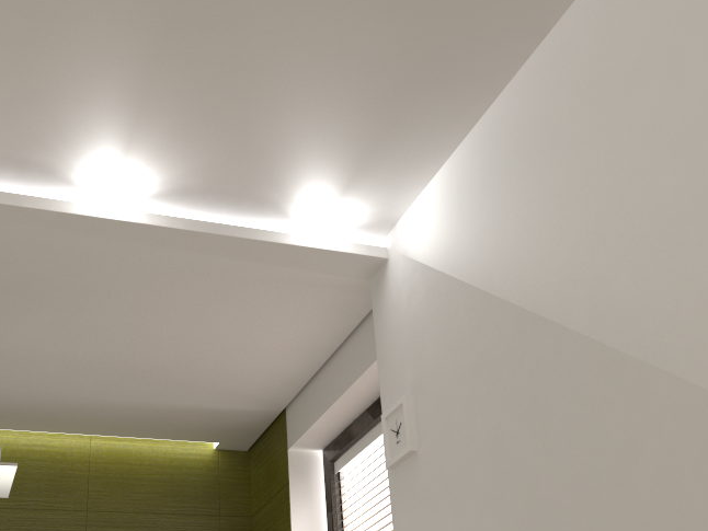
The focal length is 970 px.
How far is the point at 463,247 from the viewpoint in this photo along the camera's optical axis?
9.17ft

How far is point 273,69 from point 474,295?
82 centimetres

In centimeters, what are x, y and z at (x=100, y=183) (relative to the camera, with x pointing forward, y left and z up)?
(293, 76, 25)

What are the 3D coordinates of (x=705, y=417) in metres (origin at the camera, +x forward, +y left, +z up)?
(1.81, -0.65, -0.28)

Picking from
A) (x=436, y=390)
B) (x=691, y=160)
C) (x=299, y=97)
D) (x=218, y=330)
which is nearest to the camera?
(x=691, y=160)

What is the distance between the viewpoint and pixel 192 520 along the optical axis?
15.1 ft

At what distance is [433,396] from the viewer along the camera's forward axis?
2845 mm

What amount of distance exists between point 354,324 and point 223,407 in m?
0.97

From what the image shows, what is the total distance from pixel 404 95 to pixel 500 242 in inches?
19.0

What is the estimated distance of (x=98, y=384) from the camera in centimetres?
402

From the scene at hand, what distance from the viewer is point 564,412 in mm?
2224

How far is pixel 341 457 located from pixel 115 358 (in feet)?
3.53

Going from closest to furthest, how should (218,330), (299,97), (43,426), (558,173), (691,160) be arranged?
1. (691,160)
2. (558,173)
3. (299,97)
4. (218,330)
5. (43,426)

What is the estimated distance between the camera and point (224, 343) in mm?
3763

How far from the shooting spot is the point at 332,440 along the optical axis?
14.1ft

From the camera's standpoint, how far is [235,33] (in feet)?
7.97

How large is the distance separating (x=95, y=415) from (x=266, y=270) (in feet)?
4.87

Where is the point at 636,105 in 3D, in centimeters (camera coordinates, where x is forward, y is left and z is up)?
(213, -61, 35)

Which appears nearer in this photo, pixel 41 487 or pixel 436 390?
pixel 436 390

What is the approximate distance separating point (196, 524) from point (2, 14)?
2925 millimetres

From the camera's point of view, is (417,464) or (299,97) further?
(417,464)

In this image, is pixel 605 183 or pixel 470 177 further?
pixel 470 177

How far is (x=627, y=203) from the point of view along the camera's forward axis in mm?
2116
